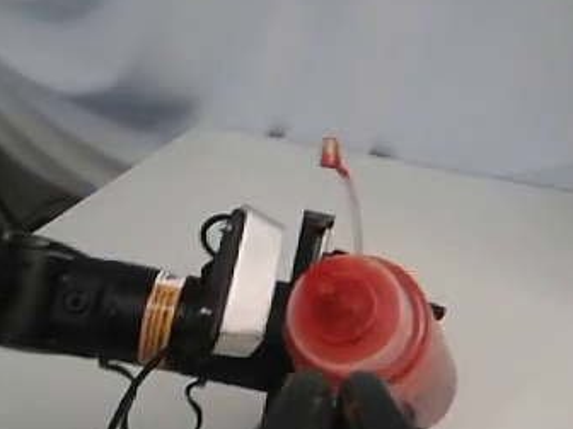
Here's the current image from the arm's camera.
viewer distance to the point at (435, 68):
81.2cm
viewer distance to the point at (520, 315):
68.2cm
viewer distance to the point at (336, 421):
10.1cm
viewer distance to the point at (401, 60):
84.0cm
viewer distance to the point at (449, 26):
76.5cm
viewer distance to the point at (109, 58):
121.5cm
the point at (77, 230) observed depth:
106.5cm
